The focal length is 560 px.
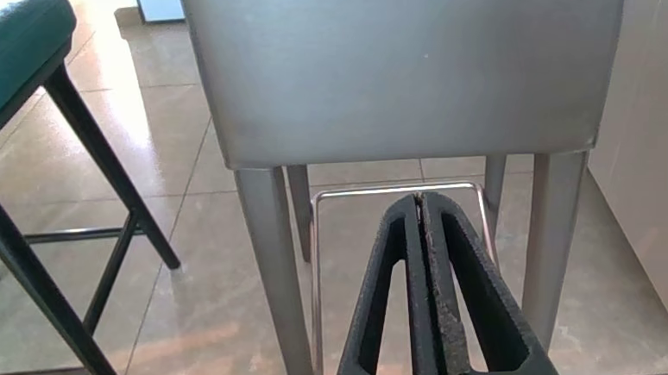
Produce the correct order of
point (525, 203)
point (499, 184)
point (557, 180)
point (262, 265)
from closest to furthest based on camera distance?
point (557, 180) → point (262, 265) → point (499, 184) → point (525, 203)

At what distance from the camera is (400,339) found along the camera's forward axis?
1.03 meters

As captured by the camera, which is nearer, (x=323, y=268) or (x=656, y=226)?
(x=656, y=226)

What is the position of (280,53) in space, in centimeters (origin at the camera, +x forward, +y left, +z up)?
(51.0, 4.6, 11.9)

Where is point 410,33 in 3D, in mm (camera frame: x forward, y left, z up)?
(492, -69, 135)

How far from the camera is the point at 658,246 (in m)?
0.93

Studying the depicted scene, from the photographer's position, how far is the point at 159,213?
142.7cm

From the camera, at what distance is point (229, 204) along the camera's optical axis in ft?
4.68

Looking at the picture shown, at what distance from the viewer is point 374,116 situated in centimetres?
54.5

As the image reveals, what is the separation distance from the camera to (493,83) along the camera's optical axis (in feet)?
1.69

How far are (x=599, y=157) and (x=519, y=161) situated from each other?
0.29m

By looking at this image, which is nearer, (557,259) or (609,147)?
(557,259)

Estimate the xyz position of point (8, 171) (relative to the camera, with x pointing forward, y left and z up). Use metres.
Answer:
(1.634, 0.911, 0.043)

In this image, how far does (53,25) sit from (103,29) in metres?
1.72

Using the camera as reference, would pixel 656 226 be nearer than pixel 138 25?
Yes

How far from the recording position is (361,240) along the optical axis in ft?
4.18

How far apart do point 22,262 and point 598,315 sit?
3.244 feet

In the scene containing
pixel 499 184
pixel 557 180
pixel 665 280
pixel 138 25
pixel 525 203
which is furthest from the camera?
pixel 138 25

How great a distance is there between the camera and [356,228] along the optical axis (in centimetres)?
131.0

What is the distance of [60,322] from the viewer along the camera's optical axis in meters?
0.83

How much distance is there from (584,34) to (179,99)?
158.5 centimetres

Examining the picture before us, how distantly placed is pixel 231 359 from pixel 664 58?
93.2cm

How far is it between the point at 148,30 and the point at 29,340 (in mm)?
1553
